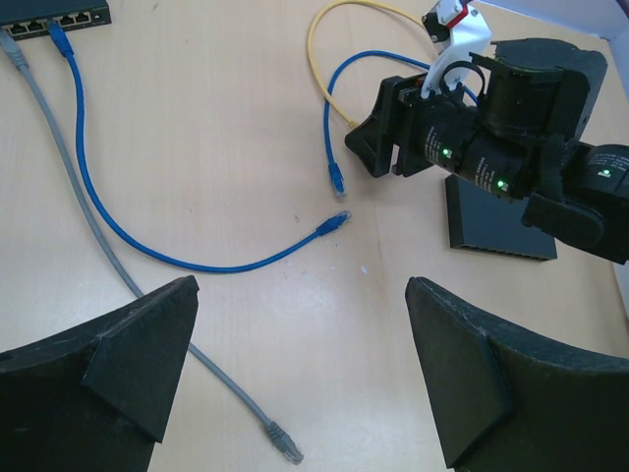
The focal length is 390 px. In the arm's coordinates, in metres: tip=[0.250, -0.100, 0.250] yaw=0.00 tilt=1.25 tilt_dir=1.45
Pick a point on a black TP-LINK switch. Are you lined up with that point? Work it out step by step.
Black TP-LINK switch: at (25, 19)
Spot straight below the gripper: (225, 340)
Gap right in the image ≈ -0.211 m
Gap up in the image ≈ 0.286 m
Image right, in the arm's axes = (cos(yaw), sin(yaw)) = (cos(0.00), sin(0.00)) = (1.000, 0.000)
Image up, in the arm's axes = (-sin(yaw), cos(yaw)) = (0.000, 1.000)
Move = gap right · image right + gap up · image up = -0.211 · (1.000, 0.000) + 0.286 · (0.000, 1.000) = (-0.211, 0.286) m
Target = tip + move = (0.250, -0.100) + (-0.211, 0.286) = (0.039, 0.186) m
Distance to move = √((-0.211)² + 0.286²) = 0.355 m
Lined up (within 0.02 m)? 0.355 ≥ 0.02, so no
